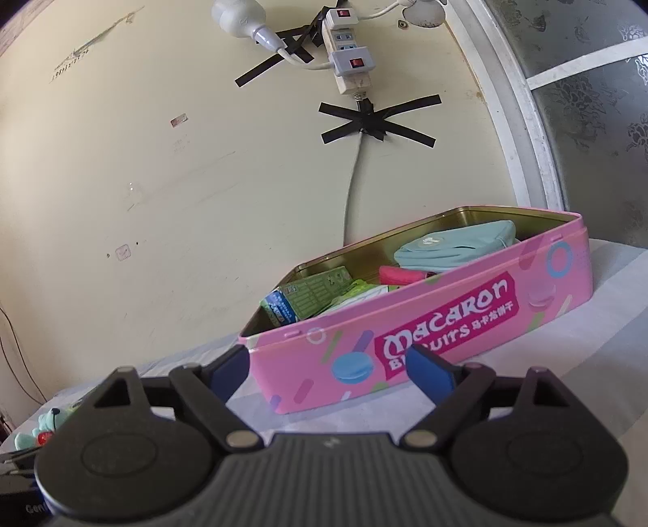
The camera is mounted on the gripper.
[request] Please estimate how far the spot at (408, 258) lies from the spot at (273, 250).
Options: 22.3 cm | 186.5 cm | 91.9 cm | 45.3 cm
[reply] 22.3 cm
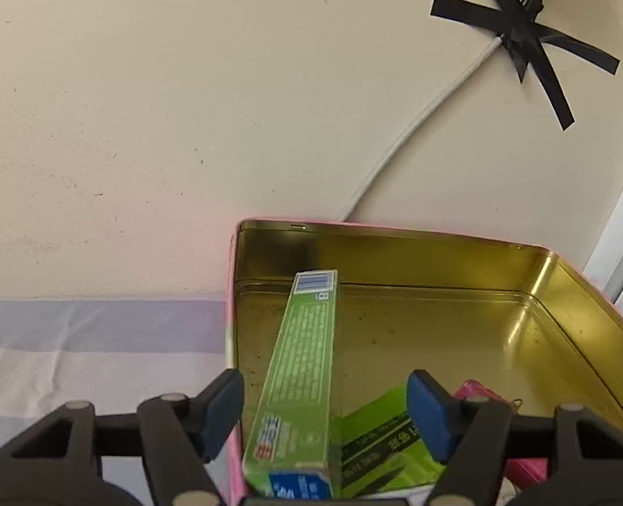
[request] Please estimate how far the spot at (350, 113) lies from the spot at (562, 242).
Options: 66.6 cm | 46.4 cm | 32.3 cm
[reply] 32.3 cm
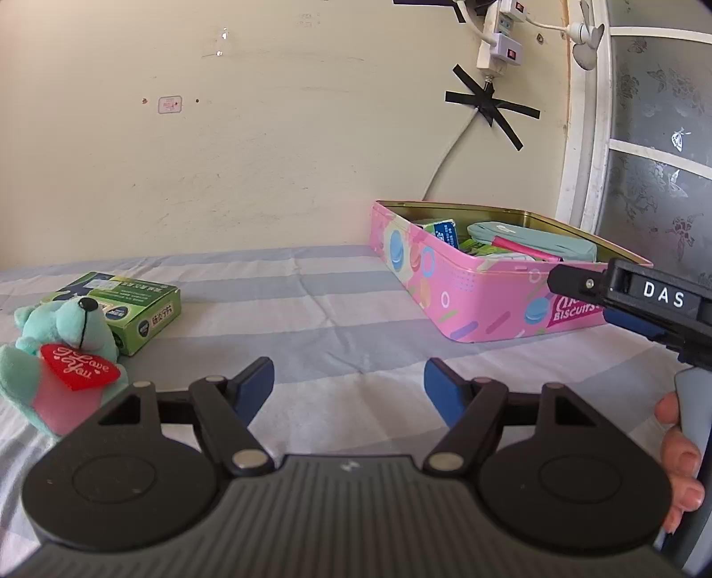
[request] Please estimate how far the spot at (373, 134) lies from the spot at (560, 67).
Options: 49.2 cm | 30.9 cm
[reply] 49.2 cm
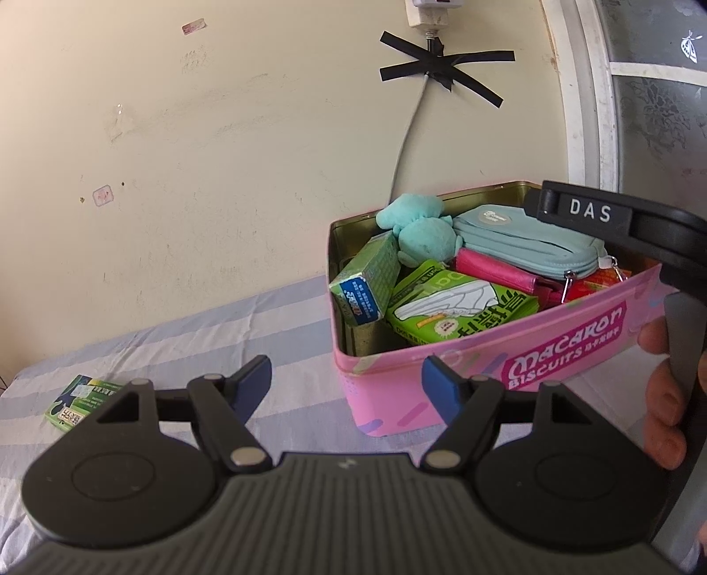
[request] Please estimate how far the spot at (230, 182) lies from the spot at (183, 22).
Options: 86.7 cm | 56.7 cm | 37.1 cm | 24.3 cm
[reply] 24.3 cm
